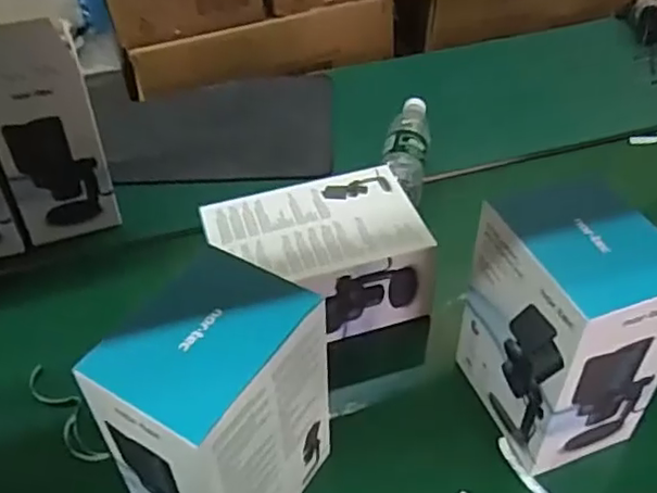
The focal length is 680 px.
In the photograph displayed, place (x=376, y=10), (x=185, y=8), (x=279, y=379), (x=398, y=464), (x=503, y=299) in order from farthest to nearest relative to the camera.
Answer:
(x=376, y=10), (x=185, y=8), (x=398, y=464), (x=503, y=299), (x=279, y=379)

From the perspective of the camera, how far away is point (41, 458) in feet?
2.211

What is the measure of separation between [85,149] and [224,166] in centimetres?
23.8

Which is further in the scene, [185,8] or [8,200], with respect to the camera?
[185,8]

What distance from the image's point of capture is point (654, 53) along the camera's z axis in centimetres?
118.0

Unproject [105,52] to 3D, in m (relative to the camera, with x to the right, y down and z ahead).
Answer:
(-0.506, -0.440, 1.536)

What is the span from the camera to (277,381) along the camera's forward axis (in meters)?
0.491

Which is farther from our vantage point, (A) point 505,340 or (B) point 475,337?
(B) point 475,337

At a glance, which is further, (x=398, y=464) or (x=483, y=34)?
(x=483, y=34)

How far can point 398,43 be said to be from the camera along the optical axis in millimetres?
1294

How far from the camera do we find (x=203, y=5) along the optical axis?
3.646ft

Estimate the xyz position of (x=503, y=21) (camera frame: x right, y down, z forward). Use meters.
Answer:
(0.342, -0.441, 1.321)

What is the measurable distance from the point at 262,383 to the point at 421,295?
1.089 feet

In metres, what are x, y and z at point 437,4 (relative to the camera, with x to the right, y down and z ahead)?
(0.203, -0.452, 1.263)

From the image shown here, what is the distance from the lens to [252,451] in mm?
501

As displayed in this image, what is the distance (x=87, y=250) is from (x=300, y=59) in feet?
1.848

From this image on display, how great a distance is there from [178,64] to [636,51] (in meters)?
0.817

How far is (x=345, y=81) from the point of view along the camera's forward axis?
122.2 cm

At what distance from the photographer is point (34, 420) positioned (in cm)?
70.4

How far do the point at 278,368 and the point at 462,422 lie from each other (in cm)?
34.2

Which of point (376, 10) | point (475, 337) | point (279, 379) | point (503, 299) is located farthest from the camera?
point (376, 10)

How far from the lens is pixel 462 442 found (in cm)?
75.1

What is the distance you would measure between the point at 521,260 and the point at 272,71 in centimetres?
84.3
